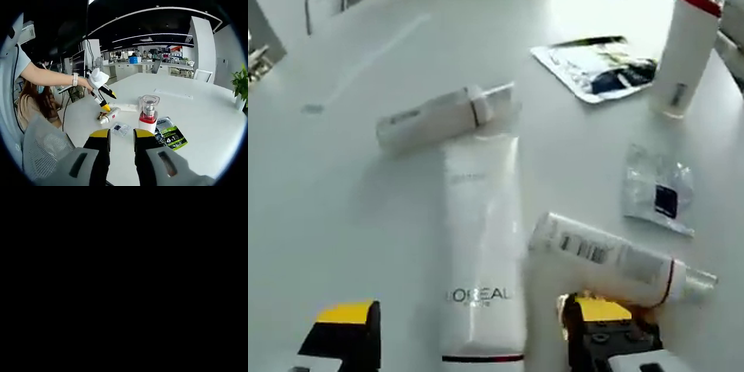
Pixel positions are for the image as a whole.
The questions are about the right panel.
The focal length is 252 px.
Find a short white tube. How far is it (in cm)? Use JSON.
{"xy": [442, 119], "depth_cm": 18.9}
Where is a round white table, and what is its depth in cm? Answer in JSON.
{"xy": [300, 212], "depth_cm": 20.1}
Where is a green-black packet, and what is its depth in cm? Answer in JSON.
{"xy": [597, 66], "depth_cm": 22.1}
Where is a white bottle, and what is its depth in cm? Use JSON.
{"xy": [615, 255], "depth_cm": 10.8}
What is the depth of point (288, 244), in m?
0.186
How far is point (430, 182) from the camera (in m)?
0.188
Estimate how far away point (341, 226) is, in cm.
18.4
